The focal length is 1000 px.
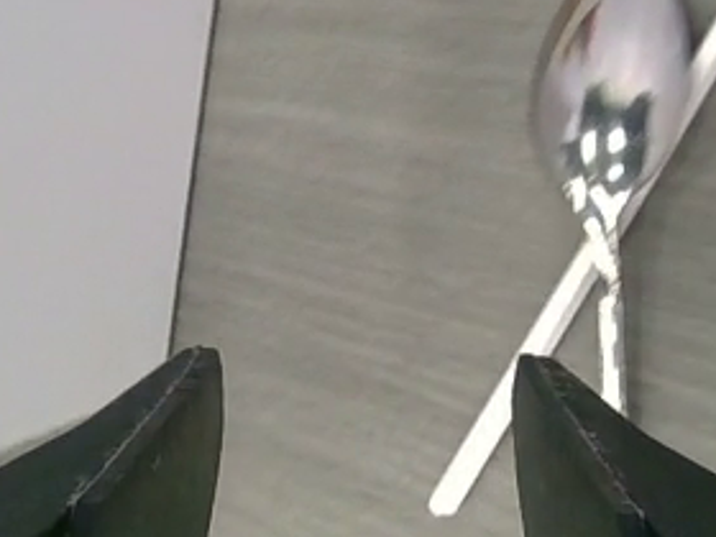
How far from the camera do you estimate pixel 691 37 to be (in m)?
0.20

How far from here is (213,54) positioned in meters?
0.29

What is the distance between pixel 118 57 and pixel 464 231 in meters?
0.10

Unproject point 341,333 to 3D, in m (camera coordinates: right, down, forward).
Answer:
(-0.004, 0.018, 0.277)

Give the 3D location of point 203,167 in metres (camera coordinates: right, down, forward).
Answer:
(-0.046, -0.030, 0.298)

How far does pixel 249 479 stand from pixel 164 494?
7.95 inches

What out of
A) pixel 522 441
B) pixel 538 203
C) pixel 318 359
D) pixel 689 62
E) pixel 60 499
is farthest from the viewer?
pixel 318 359

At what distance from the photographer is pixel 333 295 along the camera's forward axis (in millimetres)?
276

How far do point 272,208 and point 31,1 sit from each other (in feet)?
0.28

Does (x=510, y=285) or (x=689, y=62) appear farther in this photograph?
(x=510, y=285)

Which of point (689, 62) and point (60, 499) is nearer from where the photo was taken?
point (60, 499)

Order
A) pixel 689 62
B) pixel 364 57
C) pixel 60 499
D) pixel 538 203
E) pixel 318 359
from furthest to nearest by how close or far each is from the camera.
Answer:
1. pixel 318 359
2. pixel 364 57
3. pixel 538 203
4. pixel 689 62
5. pixel 60 499

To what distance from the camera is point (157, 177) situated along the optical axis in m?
0.29

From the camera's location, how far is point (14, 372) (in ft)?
0.88

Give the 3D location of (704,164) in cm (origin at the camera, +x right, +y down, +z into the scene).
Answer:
(7.3, -2.2, 20.8)

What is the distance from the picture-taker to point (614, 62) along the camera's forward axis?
8.18 inches

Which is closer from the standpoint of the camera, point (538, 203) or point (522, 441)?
point (522, 441)

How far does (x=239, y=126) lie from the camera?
0.29 meters

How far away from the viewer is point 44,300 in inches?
10.56

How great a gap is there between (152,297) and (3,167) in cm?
7.4

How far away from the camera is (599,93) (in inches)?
8.28

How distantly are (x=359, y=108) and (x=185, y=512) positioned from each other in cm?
15.3

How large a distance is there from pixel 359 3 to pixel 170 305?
115 millimetres
